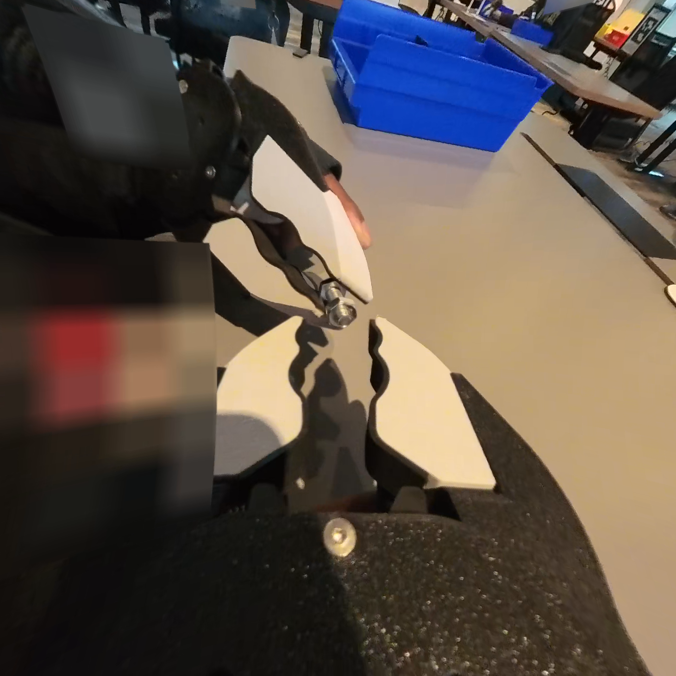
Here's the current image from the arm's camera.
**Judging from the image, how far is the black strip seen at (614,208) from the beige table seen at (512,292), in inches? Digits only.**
14.8

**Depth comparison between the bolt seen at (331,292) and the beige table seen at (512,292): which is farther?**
beige table

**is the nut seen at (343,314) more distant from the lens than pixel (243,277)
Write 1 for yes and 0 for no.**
0

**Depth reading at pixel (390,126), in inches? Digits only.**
17.1

